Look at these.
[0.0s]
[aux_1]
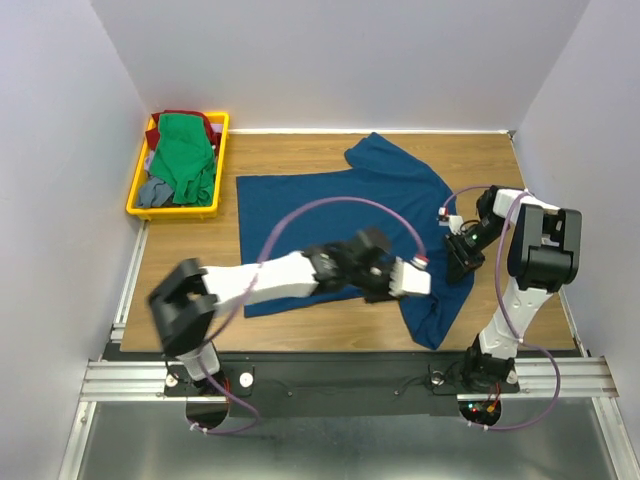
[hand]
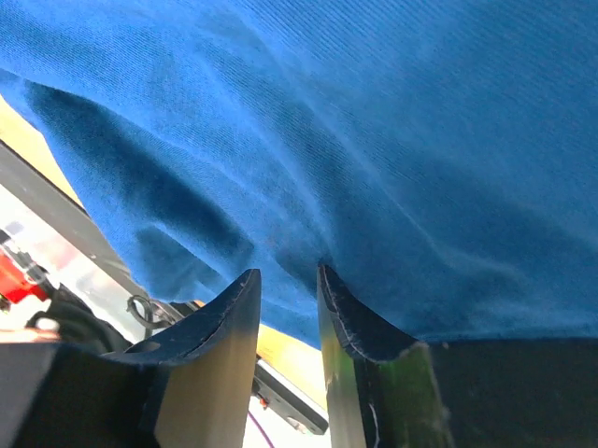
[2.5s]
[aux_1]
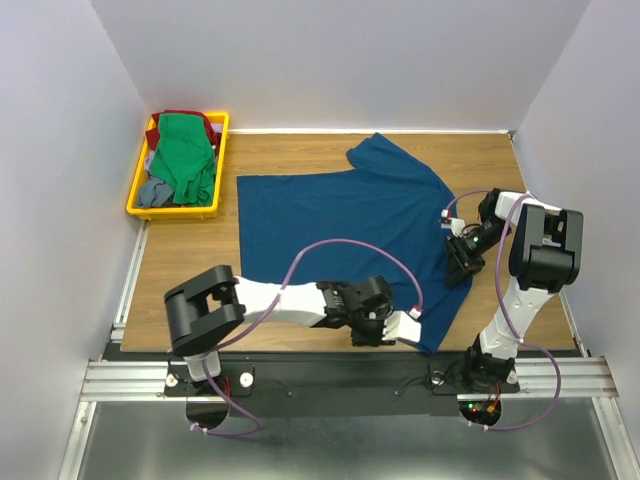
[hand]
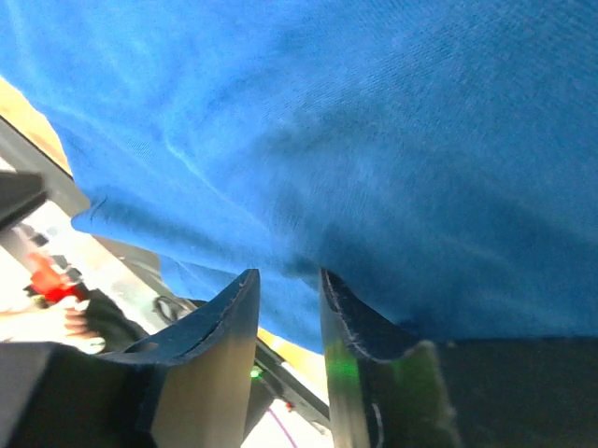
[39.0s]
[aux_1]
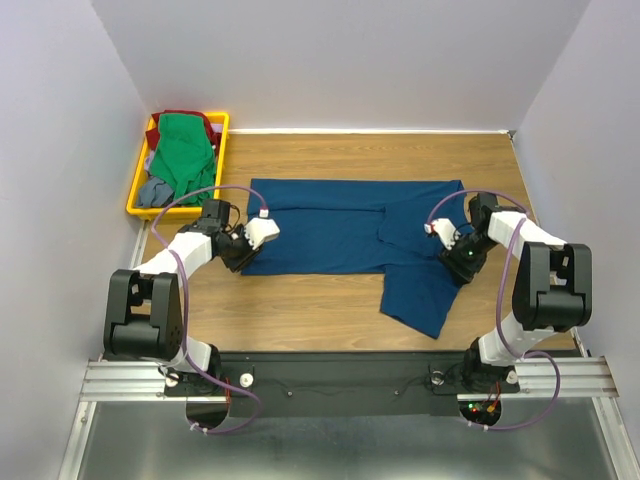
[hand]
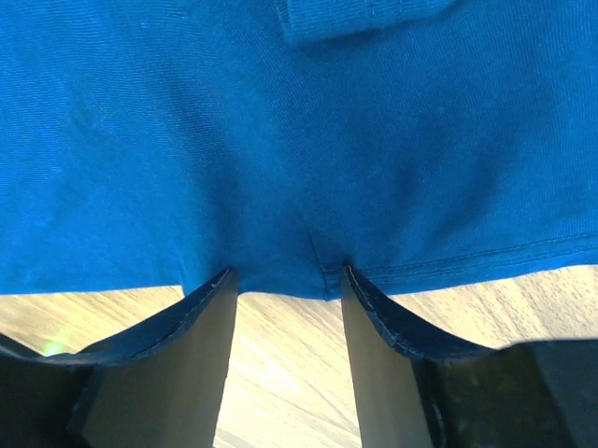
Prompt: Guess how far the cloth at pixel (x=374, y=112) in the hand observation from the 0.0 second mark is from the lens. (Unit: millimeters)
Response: 87

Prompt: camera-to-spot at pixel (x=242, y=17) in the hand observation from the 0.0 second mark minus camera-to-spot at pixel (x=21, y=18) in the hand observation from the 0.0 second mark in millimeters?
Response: -41

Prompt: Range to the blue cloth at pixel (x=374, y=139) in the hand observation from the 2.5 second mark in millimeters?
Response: 91

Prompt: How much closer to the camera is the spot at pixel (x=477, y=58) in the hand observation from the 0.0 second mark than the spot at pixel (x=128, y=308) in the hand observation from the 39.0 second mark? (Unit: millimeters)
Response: 115

